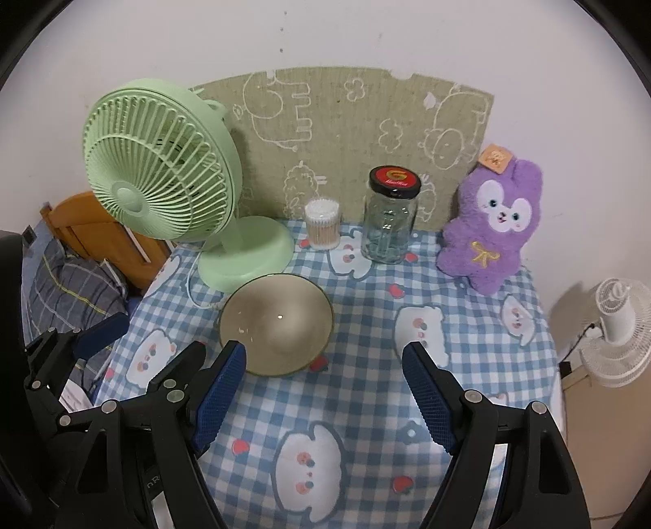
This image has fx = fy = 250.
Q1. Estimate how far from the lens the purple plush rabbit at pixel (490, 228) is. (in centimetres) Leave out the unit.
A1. 28.7

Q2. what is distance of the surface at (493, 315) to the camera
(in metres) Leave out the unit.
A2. 0.318

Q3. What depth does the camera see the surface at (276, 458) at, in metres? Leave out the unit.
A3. 0.221

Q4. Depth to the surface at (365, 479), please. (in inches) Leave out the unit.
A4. 8.0

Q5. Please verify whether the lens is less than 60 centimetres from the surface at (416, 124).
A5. Yep.

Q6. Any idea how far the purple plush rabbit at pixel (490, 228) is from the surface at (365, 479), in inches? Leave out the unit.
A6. 13.8

